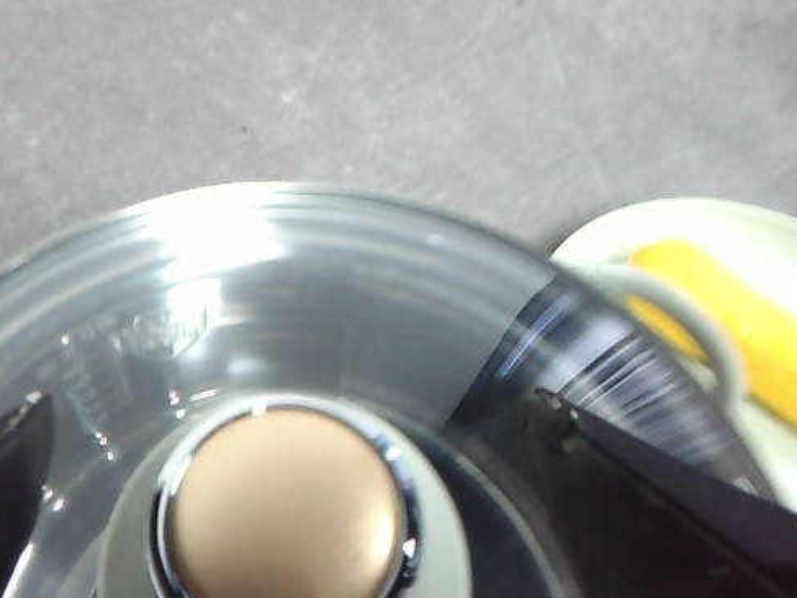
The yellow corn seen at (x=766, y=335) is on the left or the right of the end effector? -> Right
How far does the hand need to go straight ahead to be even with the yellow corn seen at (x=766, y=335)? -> 179 millimeters
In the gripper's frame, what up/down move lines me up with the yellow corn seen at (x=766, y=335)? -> 70 millimeters down
